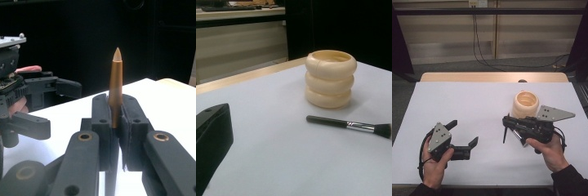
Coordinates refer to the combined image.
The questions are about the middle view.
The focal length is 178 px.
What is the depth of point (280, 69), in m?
0.603
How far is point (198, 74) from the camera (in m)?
1.432
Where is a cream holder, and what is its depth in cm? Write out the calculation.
Position in the image: (330, 78)
Opposite edges: (306, 79), (354, 79)
Size in pixels = 354 - 306 = 48 px
Physical size ≈ 9.6 cm
Distance = focal length × physical size / size in pixels = 178 × 9.6 / 48 = 35.6 cm
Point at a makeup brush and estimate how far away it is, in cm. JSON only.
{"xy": [351, 125], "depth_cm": 31.1}
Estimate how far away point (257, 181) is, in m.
0.224
